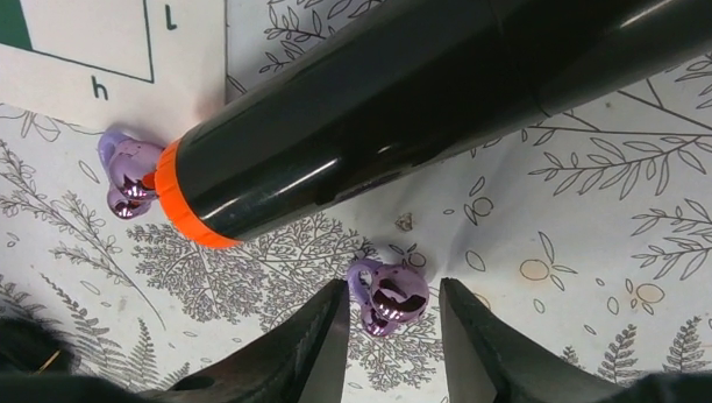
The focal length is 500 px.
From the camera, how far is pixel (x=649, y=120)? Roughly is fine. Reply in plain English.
The photo places pixel (x=649, y=120) at a depth of 5 inches.
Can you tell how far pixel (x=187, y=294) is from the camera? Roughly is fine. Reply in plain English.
The photo places pixel (x=187, y=294) at a depth of 8 inches.
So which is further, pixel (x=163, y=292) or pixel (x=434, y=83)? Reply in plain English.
Of pixel (x=163, y=292) and pixel (x=434, y=83), the more remote from the camera is pixel (x=163, y=292).
